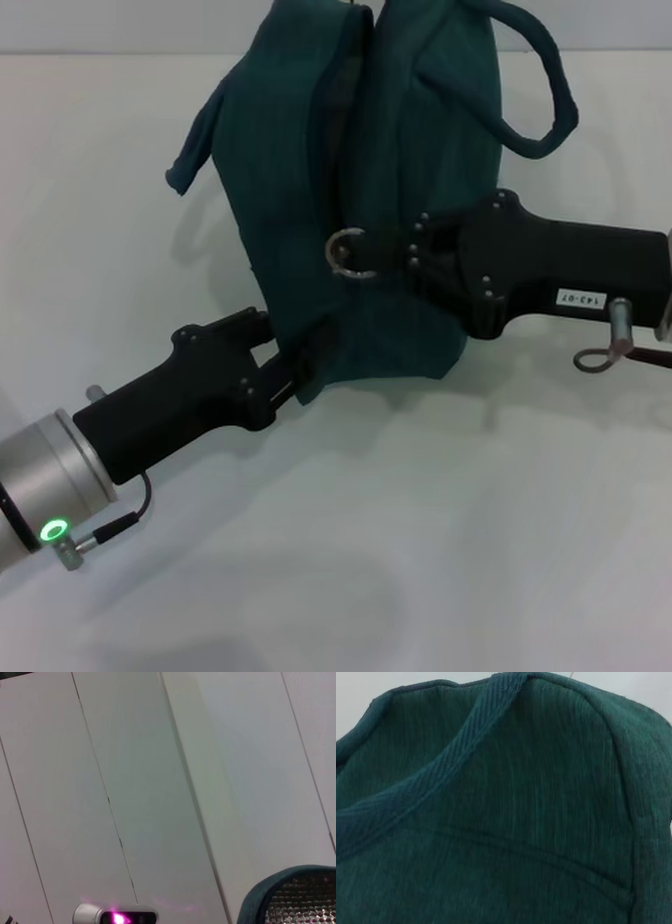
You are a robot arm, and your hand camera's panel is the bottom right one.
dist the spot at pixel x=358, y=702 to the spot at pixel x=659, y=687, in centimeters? 63.6 cm.
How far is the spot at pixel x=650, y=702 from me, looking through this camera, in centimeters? 86.8 cm.
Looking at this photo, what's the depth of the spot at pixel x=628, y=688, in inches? 31.1 in.
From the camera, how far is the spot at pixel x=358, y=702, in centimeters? 42.5 cm.
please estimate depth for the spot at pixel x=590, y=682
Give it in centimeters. 70.0 cm.
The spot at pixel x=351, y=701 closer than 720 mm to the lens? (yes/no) Yes.
